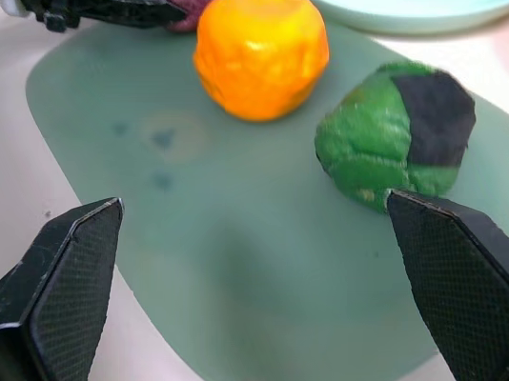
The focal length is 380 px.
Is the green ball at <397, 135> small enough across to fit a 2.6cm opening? No.
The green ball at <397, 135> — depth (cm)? Approximately 14.2cm.
